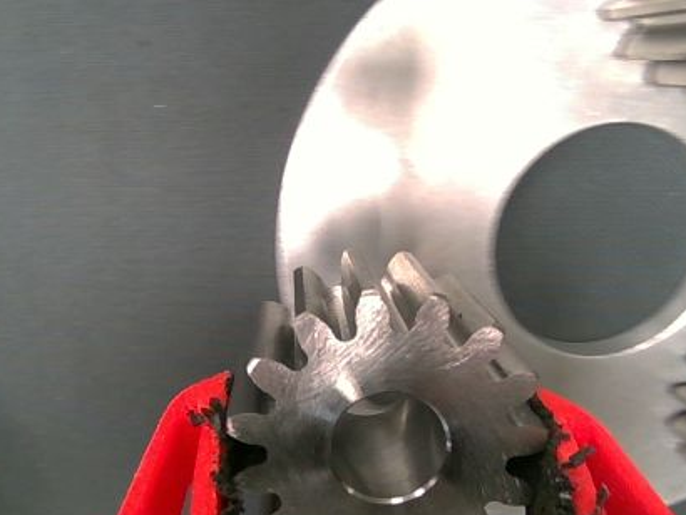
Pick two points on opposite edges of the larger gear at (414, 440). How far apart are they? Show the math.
Actual span ~ 4.0 cm
Opposite edges: (257, 357), (525, 499)
Span in the image = sqrt((525 - 257)**2 + (499 - 357)**2) = 303 px
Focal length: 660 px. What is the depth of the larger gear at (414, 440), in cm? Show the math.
Distance = focal length * actual span / span in the image = 660 * 4.0 / 303 = 8.7 cm
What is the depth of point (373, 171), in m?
0.133
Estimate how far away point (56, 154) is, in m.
0.134
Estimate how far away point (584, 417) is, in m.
0.083
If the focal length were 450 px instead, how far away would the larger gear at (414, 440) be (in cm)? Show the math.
Distance = focal length * actual span / span in the image = 450 * 4.0 / 303 = 5.9 cm
